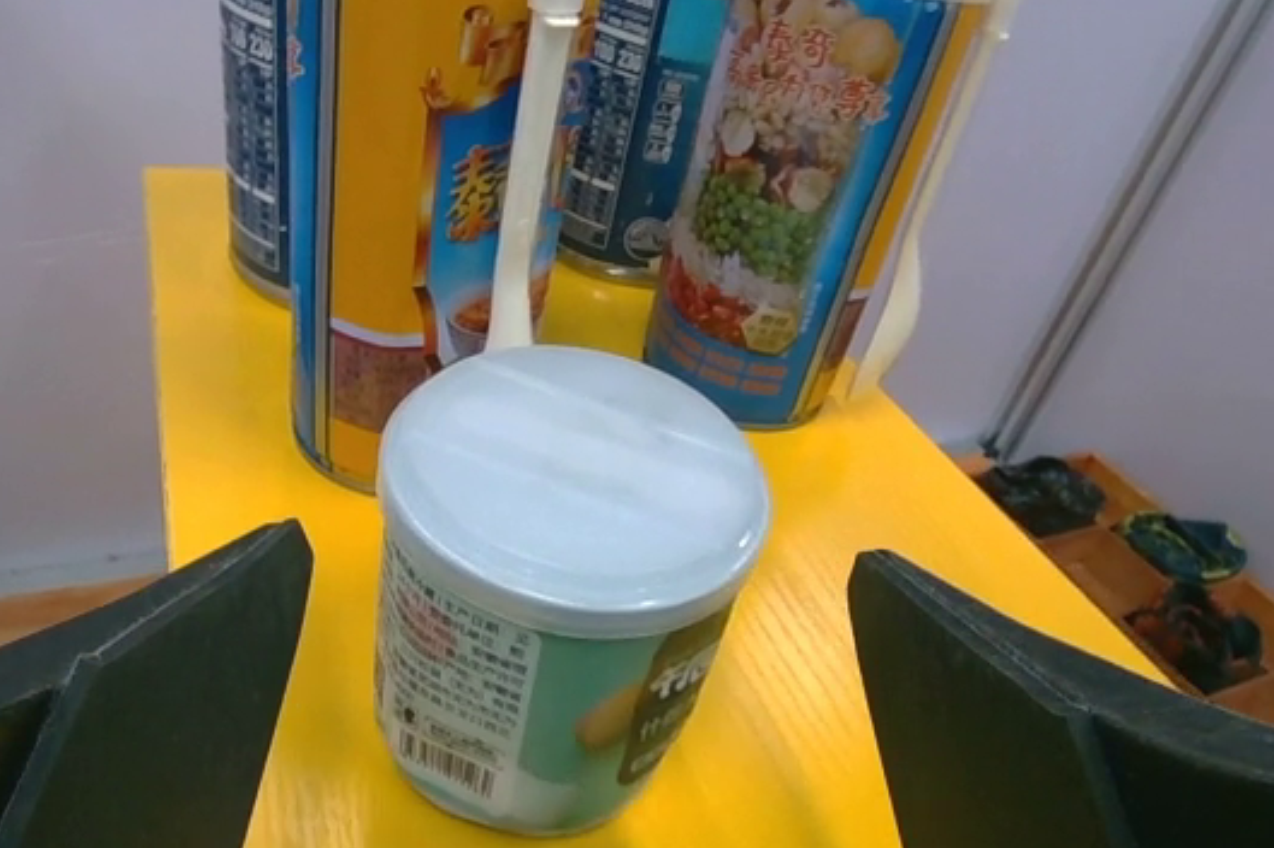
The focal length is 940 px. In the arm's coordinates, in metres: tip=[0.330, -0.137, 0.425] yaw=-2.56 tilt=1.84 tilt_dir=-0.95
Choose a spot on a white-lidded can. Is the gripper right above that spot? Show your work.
White-lidded can: at (574, 504)
Spot straight below the gripper: (576, 559)
Error right in the picture ≈ -0.001 m
Error up in the picture ≈ 0.008 m
Picture right, in the arm's axes = (cos(yaw), sin(yaw)) = (cos(-2.56), sin(-2.56)) = (-0.836, -0.549)
Picture up, in the arm's axes = (-sin(yaw), cos(yaw)) = (0.549, -0.836)
Move = error right × picture right + error up × picture up = -0.001 × (-0.836, -0.549) + 0.008 × (0.549, -0.836) = (0.005, -0.006) m
Target = tip + move = (0.330, -0.137) + (0.005, -0.006) = (0.335, -0.143) m
Distance to move = √(0.005² + (-0.006)²) = 0.008 m
Lined up (within 0.02 m)? 0.008 < 0.02, so yes
